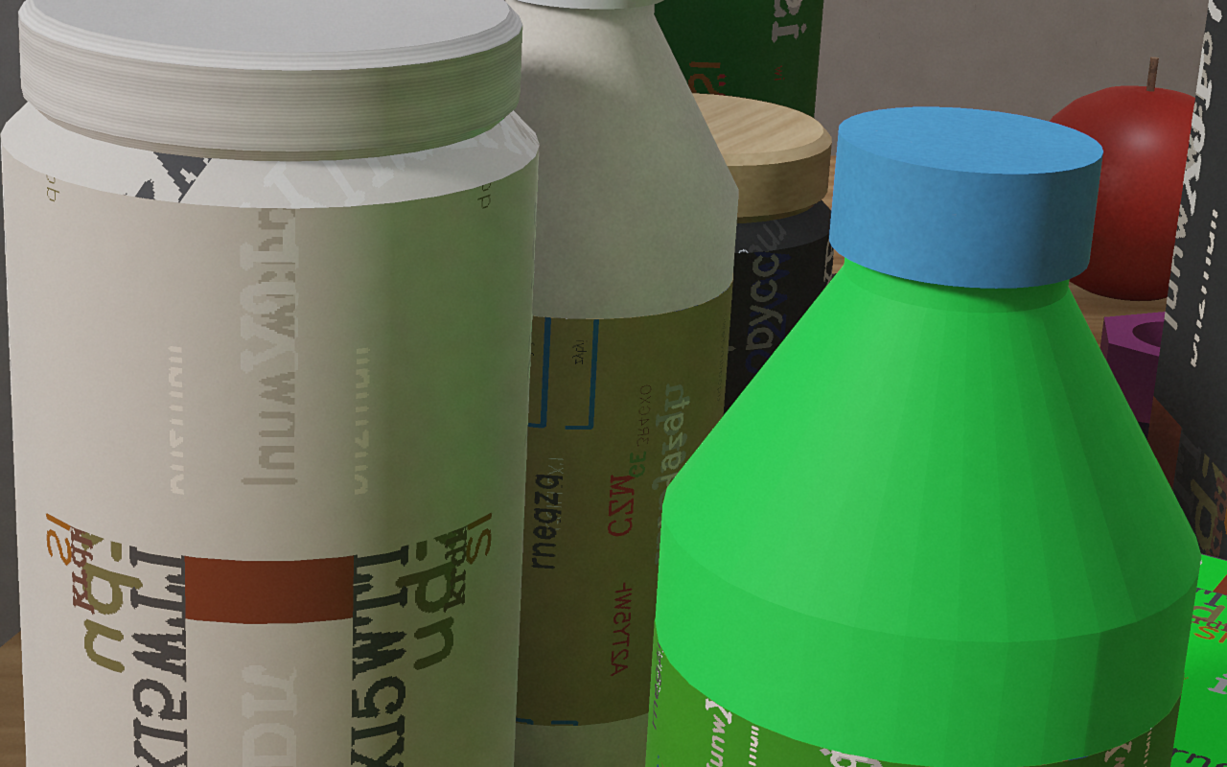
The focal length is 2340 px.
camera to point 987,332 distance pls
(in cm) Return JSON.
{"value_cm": 26.0}

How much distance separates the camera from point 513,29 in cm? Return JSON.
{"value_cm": 33.7}

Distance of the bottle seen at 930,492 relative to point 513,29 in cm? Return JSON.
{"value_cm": 11.4}

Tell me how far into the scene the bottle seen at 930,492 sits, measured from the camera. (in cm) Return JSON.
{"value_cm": 25.6}

